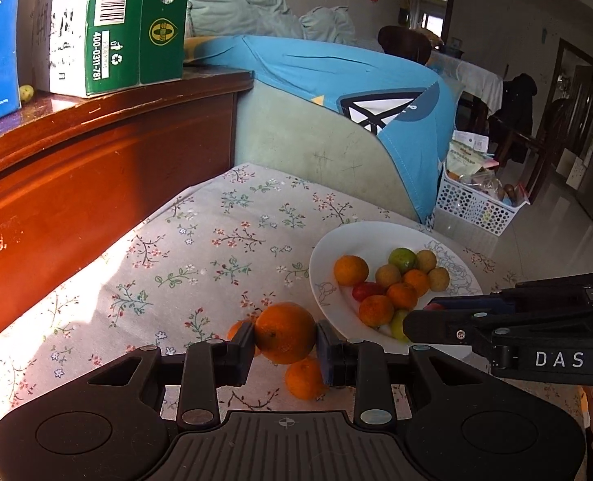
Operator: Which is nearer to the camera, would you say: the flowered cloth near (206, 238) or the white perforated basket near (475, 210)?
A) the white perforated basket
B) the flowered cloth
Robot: B
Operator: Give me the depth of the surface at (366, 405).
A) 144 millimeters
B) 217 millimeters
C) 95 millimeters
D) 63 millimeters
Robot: D
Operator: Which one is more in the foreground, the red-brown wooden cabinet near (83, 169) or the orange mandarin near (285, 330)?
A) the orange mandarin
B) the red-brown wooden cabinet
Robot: A
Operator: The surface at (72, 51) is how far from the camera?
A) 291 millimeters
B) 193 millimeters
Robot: B
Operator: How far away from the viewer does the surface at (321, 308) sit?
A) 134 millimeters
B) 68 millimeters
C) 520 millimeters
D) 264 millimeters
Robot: D
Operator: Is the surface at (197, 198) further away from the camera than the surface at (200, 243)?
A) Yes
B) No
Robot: A
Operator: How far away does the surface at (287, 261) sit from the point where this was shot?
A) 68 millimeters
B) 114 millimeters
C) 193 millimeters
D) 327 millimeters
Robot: D
